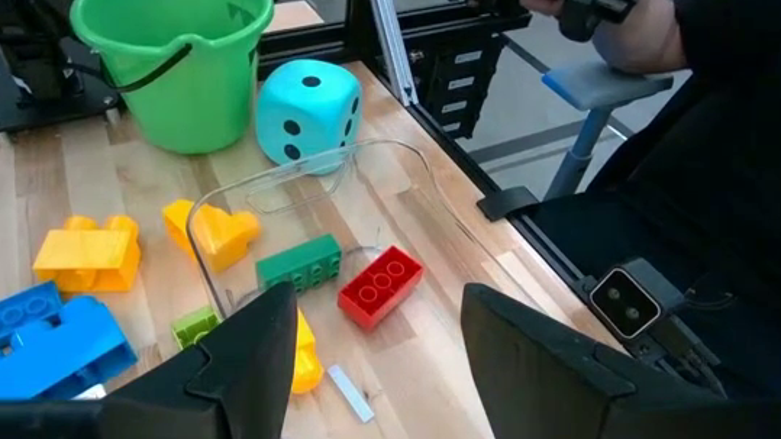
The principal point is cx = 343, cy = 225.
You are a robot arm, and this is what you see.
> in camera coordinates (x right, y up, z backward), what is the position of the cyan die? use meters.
(-0.029, 0.097, -0.406)
